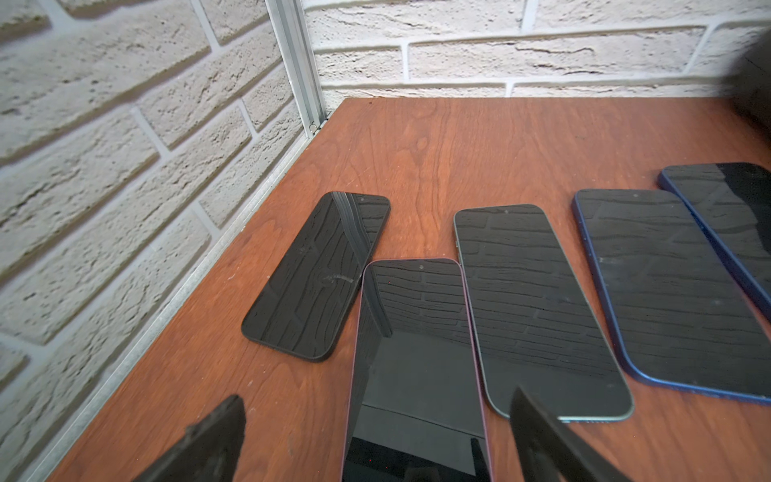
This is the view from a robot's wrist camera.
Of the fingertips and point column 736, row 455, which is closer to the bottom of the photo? Point column 736, row 455 is nearer the bottom of the photo than the fingertips.
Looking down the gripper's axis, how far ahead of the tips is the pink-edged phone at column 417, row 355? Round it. That'd be 6 centimetres.
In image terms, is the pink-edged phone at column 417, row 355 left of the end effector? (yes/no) no
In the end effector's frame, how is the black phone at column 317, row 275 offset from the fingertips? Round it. In the end effector's frame, the offset from the fingertips to the black phone at column 317, row 275 is 5 centimetres to the left, 3 centimetres down and 12 centimetres forward.
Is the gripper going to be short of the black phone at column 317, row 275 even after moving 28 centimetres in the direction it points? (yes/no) no
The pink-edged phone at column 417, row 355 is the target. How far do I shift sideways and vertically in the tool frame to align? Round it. Go 2 centimetres to the right and 4 centimetres down.
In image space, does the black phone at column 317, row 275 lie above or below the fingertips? The black phone at column 317, row 275 appears above the fingertips in the photo.
